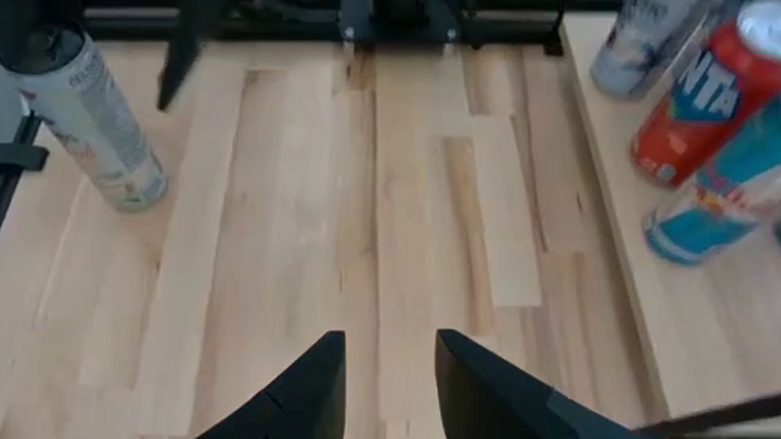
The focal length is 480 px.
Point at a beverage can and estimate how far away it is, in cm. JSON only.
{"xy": [75, 97], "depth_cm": 31.4}
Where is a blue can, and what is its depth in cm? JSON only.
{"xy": [768, 164], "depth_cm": 26.5}
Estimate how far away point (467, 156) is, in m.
0.46
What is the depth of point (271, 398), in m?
0.07
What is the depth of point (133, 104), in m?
0.49
